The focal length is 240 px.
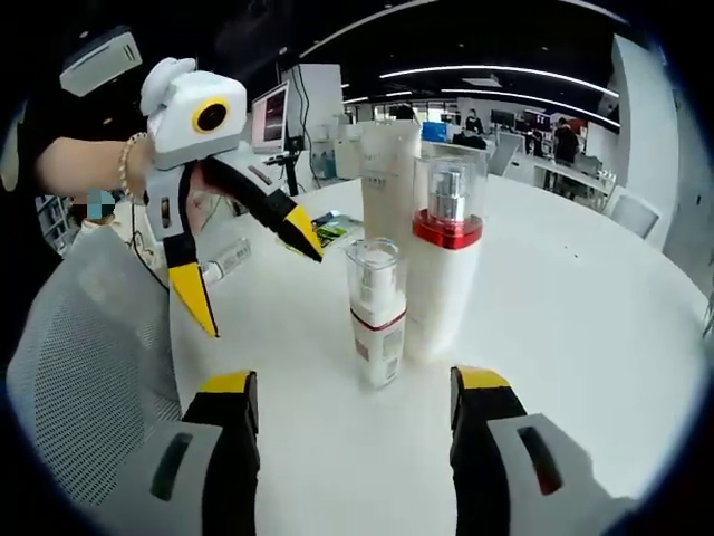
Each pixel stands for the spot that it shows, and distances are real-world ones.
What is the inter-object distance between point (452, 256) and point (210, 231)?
23.28 inches

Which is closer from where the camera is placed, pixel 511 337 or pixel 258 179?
pixel 258 179

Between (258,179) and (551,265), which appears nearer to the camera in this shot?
(258,179)

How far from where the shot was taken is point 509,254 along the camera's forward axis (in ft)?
1.083

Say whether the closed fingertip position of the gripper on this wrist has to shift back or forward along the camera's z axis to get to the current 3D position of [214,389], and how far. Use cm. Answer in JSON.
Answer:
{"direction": "back", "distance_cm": 4.9}

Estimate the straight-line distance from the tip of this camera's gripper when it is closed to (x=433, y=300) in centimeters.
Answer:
5.8

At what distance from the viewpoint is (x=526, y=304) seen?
0.234m

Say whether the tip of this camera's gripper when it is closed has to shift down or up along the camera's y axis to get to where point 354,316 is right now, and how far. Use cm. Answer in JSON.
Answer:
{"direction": "up", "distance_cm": 2.6}

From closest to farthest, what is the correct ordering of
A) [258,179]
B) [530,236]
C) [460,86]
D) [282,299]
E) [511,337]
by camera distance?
1. [258,179]
2. [511,337]
3. [282,299]
4. [530,236]
5. [460,86]

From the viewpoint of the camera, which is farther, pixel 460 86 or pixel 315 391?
pixel 460 86

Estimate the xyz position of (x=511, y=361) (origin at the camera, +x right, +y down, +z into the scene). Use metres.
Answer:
(0.152, 0.089, 0.178)

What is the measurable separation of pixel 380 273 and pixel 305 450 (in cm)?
14.4

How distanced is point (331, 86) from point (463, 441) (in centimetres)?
522.2

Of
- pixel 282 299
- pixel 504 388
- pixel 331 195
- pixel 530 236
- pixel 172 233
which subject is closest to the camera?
pixel 504 388

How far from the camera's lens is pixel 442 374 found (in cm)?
18.2

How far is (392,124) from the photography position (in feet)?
0.447

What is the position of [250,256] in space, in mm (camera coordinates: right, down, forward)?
(-183, -22, 392)

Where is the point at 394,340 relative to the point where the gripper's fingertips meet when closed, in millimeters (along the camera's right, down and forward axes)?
(14, -11, 15)

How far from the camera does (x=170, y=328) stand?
0.807 ft

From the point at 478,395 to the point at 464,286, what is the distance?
85mm

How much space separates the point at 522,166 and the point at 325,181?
298.5 centimetres

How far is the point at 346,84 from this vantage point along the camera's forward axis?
4.231 metres

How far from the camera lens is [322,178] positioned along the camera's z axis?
3856 millimetres

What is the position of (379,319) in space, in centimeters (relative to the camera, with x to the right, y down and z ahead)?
(1.4, 2.8, 12.8)

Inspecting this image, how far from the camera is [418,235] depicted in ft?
0.456

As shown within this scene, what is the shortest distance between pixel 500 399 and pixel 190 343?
0.995 feet

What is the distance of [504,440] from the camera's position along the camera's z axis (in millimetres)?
44
